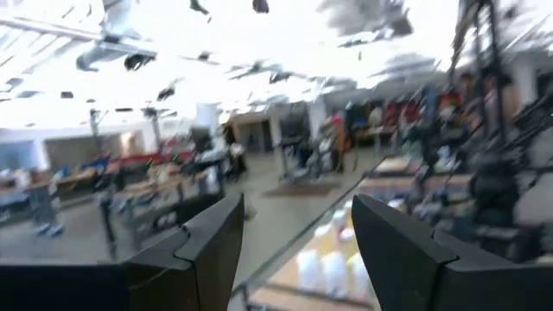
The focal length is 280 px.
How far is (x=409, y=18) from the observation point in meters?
4.08

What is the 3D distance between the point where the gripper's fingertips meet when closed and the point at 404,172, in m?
1.78

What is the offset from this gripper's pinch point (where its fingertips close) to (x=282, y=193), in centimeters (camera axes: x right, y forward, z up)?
(5.4, 457.7, -58.4)

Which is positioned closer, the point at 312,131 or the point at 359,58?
the point at 359,58

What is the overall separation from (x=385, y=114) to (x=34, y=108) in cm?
546.2

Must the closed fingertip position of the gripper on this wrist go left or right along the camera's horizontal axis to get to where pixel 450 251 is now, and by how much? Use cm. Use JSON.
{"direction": "right", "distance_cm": 2.9}

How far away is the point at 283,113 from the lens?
17.156 feet

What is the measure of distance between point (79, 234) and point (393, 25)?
5.42 metres

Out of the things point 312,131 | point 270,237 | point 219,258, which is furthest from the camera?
point 312,131

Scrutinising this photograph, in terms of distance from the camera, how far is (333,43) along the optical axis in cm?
469.9

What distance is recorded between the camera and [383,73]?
4733 millimetres

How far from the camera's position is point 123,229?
11.857ft

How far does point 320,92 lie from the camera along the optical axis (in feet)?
16.61

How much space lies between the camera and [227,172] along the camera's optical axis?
4920 millimetres

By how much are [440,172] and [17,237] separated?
5.29 meters

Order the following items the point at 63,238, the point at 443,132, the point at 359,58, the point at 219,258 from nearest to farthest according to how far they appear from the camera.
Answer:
the point at 219,258 < the point at 443,132 < the point at 63,238 < the point at 359,58

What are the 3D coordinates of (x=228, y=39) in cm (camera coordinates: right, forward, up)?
(-69.5, 389.8, 165.6)

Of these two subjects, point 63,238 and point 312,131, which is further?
point 312,131

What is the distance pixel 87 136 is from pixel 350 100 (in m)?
4.31

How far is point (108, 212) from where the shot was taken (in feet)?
11.20

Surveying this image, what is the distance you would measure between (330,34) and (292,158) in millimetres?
2351

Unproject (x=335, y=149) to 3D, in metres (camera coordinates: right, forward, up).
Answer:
(1.075, 5.253, 0.149)

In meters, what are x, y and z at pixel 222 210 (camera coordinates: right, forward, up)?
(-0.017, 0.086, -0.016)

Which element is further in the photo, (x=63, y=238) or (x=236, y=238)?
(x=63, y=238)

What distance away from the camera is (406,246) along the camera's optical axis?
0.07 metres

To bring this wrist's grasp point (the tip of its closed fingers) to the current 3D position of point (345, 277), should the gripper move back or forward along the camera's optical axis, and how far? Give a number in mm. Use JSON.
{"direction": "forward", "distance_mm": 293}

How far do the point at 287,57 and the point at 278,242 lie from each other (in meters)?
3.31
